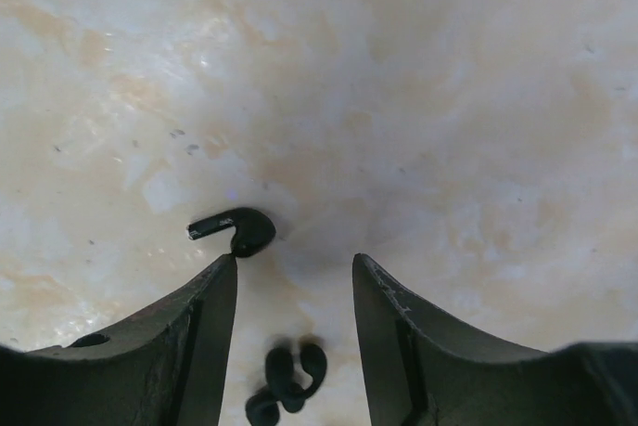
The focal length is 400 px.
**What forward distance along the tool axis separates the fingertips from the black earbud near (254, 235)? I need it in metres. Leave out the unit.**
0.007

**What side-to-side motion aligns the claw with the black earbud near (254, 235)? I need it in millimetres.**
left: 15

